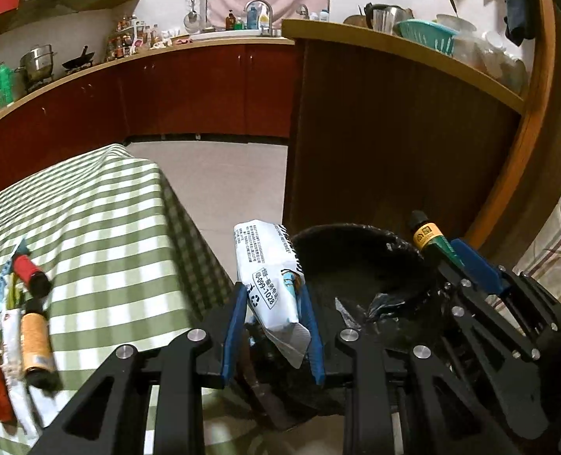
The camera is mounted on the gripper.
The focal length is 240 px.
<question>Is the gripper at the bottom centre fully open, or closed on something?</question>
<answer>Closed on something</answer>
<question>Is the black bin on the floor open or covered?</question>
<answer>The black bin is open at the top.</answer>
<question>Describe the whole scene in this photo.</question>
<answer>A kitchen with dark red cabinets and a curved counter holding pots, bottles and other kitchenware. A table with a green and white checked cloth stands on the left, with a few small items on it. In the foreground, black robotic grippers with blue fingers are near a black bin, and one holds a crumpled, mostly white wrapper.</answer>
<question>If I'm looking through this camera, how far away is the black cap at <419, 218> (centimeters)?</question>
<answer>Looking through the camera, the black cap at <419, 218> is about 17 cm away.</answer>
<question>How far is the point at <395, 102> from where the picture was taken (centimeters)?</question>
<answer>From the lens, the point at <395, 102> is about 39 cm away.</answer>
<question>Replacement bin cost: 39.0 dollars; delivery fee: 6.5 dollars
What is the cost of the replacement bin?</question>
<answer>39.0 dollars</answer>
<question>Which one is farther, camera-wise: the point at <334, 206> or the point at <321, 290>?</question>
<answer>Comparing how far the point at <334, 206> and the point at <321, 290> are from the camera, the farther is the point at <334, 206>.</answer>
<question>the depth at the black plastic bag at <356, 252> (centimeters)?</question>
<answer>The depth of the black plastic bag at <356, 252> is 30 cm.</answer>
